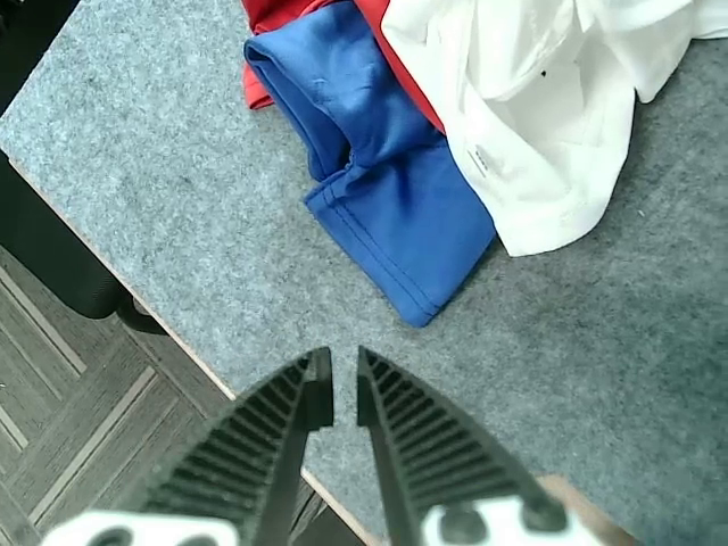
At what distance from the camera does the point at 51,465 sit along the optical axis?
1.162m

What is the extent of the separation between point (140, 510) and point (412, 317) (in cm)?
20.0

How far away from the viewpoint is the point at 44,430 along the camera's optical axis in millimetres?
1173

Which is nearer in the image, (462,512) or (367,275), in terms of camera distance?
(462,512)

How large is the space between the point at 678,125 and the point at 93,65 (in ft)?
1.199

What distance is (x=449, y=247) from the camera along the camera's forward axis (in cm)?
26.1

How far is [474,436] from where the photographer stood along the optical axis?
9.5cm

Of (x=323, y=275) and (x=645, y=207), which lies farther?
(x=323, y=275)

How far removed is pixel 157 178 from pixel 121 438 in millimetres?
974

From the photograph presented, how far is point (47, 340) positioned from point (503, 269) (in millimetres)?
1232

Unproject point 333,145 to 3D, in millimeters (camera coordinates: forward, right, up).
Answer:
(259, -14, 65)

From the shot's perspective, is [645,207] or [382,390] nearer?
[382,390]

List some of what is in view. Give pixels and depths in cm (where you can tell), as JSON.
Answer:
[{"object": "red shirt", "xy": [264, 11]}, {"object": "blue shirt", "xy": [387, 193], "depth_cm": 28.5}, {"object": "white shirt", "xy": [545, 113], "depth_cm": 23.5}]

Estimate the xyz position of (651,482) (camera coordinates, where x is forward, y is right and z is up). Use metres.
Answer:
(0.240, 0.135, -0.097)

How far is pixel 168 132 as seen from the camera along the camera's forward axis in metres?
0.337

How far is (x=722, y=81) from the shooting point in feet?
0.810

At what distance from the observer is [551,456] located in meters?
0.252

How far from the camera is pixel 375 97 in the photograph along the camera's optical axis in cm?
24.6
